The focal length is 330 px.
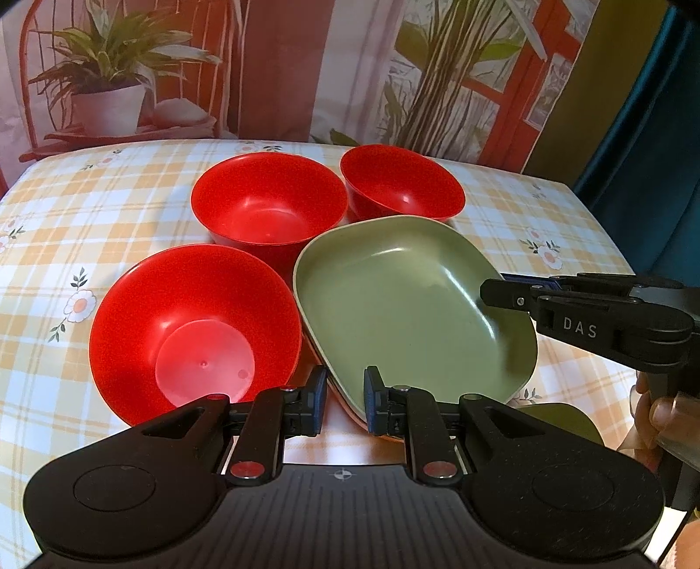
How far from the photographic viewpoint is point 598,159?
54.4 cm

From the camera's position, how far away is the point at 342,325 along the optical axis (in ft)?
0.646

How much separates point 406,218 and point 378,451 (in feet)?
0.523

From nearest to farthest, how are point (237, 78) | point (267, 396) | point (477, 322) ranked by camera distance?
point (267, 396) < point (477, 322) < point (237, 78)

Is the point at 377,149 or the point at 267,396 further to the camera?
the point at 377,149

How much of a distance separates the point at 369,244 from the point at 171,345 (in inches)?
5.92

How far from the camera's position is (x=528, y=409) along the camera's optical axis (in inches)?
7.08

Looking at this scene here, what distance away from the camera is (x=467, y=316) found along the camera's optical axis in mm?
220

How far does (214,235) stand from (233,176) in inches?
3.19

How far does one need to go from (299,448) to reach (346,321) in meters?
0.082

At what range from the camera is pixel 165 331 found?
0.192m

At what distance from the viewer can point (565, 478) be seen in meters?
0.047

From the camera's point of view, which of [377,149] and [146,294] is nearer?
[146,294]

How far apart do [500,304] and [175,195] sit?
305 millimetres

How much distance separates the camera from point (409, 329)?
0.205 meters

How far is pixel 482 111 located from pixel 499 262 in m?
0.295

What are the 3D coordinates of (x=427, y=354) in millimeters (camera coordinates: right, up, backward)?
(52, -37, -196)

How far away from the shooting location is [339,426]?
0.189m

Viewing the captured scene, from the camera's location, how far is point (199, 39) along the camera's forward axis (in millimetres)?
311

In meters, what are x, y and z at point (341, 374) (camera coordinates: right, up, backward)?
(-0.001, -0.042, -0.174)

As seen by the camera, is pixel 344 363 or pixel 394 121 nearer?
pixel 344 363

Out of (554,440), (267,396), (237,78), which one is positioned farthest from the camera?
(237,78)

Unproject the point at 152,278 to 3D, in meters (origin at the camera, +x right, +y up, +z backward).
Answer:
(-0.119, 0.011, -0.179)
